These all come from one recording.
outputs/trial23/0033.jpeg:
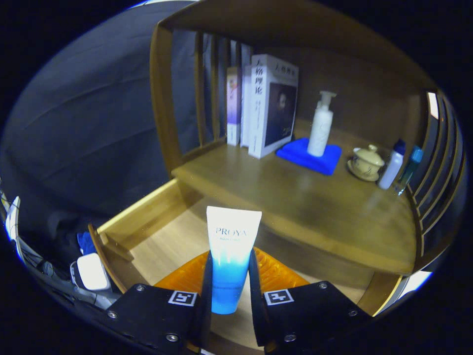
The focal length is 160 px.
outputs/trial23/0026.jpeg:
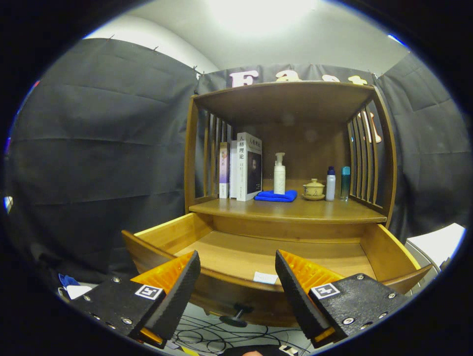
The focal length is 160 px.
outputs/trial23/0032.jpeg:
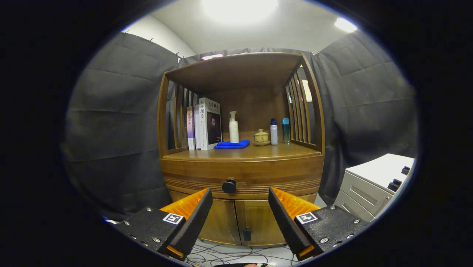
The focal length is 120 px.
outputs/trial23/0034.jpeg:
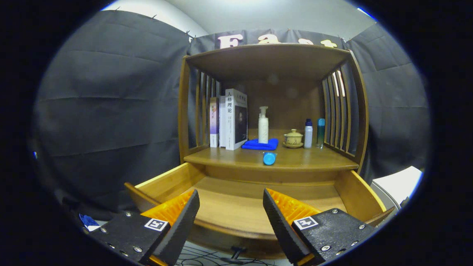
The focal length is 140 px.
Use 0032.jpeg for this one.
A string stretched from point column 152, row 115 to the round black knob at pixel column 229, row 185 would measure 101.9 cm.
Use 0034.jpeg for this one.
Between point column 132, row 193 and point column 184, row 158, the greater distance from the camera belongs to point column 184, row 158.
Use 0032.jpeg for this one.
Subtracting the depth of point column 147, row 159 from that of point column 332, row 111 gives 15.8 cm.
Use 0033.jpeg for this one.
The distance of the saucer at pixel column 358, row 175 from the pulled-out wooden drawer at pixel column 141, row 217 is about 47.4 cm.
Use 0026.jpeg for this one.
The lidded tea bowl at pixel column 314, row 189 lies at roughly 52.0 cm from the camera.
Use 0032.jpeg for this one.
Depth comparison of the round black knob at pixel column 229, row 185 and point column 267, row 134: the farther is point column 267, row 134.
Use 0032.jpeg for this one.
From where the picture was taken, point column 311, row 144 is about 36.8 cm away.
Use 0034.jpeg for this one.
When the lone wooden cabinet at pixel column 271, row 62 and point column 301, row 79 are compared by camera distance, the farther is point column 301, row 79.
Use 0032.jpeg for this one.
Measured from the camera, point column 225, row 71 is 42.7 cm away.
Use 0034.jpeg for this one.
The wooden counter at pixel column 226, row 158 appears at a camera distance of 41.2 cm.
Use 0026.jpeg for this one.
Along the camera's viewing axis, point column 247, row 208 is 44.6 cm out.
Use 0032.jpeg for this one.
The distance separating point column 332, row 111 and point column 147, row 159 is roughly 175.9 cm.
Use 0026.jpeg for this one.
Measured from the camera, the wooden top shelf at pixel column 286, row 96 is 40.6 cm away.
